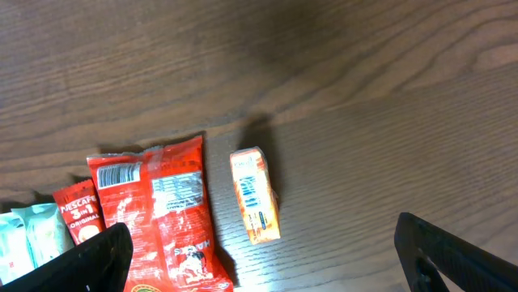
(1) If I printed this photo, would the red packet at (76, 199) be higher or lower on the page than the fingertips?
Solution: higher
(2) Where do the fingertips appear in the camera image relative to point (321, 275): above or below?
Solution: above
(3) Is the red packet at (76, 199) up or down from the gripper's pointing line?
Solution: down
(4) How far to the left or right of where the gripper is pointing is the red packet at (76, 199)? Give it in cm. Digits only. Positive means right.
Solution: -17.3
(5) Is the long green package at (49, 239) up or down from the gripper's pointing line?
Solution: down
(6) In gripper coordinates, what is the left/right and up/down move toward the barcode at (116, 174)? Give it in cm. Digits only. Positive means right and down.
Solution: -12.8, 5.2
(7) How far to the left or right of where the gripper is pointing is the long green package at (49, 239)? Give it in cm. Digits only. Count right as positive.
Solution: -19.3
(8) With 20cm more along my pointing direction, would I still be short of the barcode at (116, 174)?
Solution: no
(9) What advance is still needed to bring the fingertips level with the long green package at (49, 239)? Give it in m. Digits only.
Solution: 0.110
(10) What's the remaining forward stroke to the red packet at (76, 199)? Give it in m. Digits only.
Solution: 0.132
